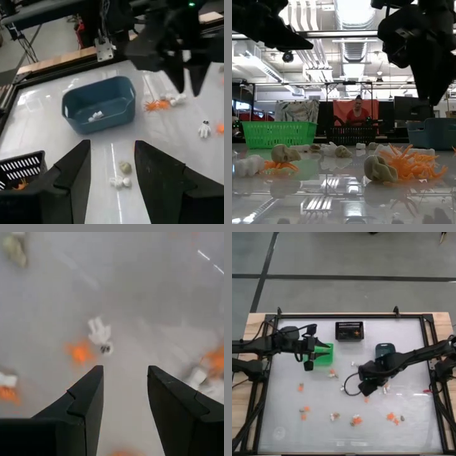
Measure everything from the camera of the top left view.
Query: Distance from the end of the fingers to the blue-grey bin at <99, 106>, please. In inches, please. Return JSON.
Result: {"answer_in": 14.8}
